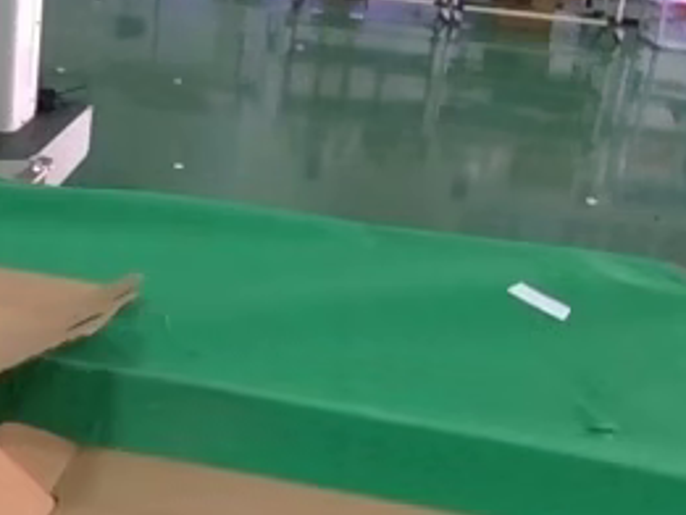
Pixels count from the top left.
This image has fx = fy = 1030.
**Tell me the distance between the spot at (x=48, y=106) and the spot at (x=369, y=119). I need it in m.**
1.54

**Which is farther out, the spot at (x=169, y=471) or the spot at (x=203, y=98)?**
spot at (x=203, y=98)

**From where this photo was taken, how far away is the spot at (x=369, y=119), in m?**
4.04

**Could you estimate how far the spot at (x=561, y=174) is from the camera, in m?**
3.70

